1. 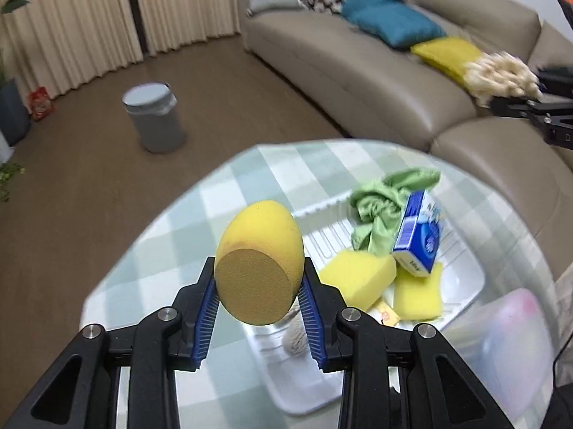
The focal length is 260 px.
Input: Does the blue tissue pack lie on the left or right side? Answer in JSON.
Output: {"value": "right"}
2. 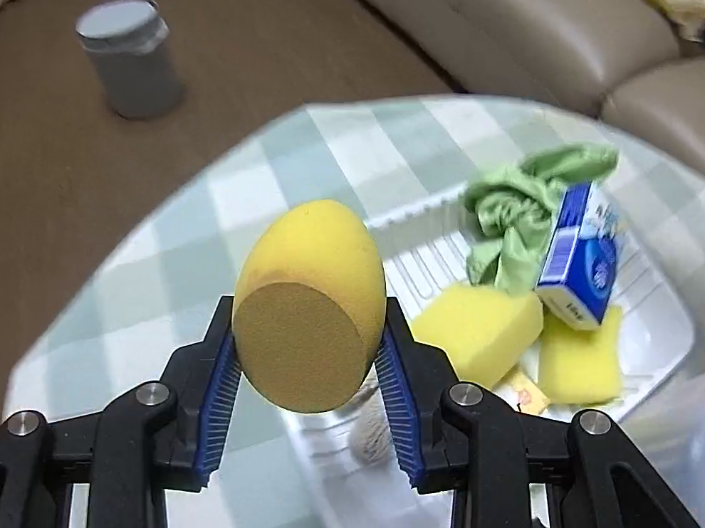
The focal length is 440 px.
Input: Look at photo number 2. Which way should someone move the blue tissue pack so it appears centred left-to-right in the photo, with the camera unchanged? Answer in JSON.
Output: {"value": "left"}
